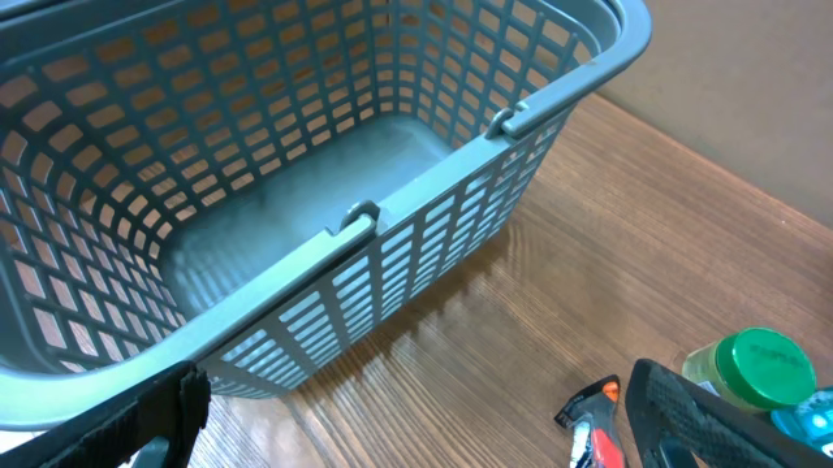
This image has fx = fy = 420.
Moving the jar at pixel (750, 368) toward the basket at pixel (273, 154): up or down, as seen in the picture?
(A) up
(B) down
A
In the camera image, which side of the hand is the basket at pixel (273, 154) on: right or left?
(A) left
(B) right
A
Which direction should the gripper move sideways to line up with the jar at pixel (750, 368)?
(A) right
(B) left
A
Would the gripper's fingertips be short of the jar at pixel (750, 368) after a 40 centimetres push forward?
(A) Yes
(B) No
B
